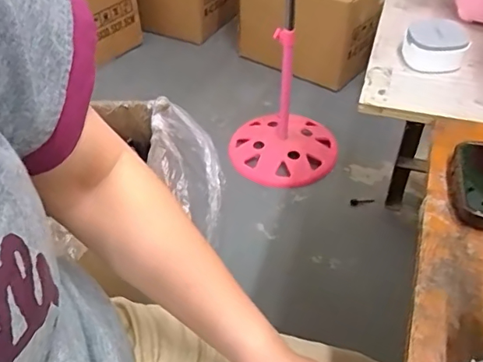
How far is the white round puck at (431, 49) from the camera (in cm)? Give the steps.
Opposite edges: (401, 46), (470, 46)
Physical size ≈ 6.6 cm
Apparent size = 470 − 401 = 69 px
Focal length ≈ 500 px
Depth = focal length × physical size ÷ apparent size = 500 × 6.6 ÷ 69 = 47.8 cm
